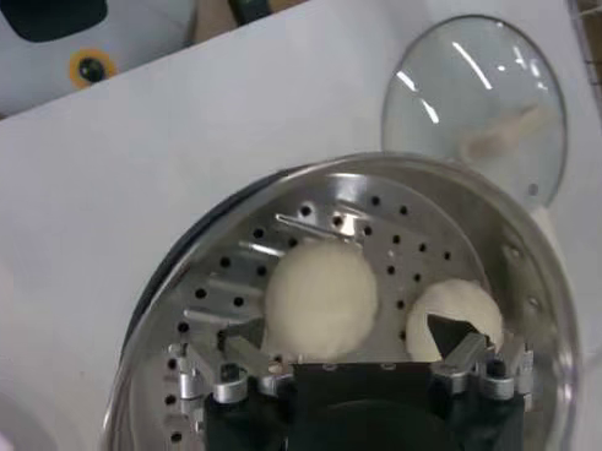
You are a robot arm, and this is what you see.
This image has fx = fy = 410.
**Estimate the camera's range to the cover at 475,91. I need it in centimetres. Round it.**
about 49 centimetres

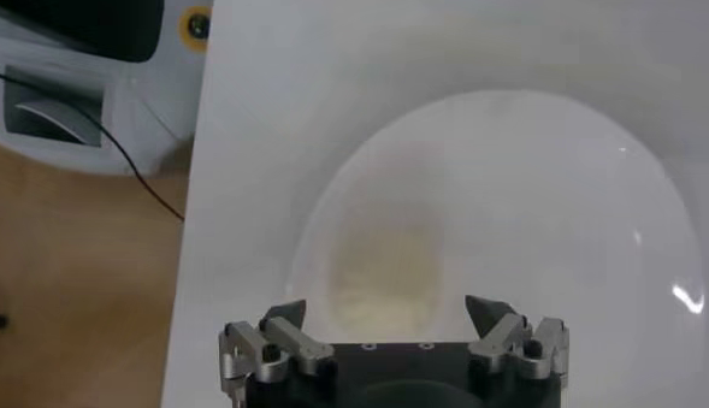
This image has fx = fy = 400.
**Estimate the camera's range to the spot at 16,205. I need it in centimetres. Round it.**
about 96 centimetres

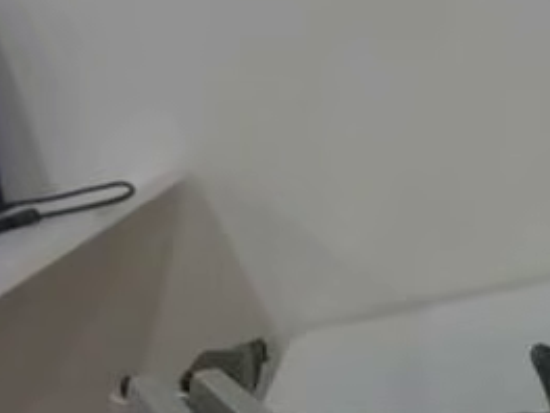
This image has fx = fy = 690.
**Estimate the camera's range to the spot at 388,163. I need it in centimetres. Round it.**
about 68 centimetres

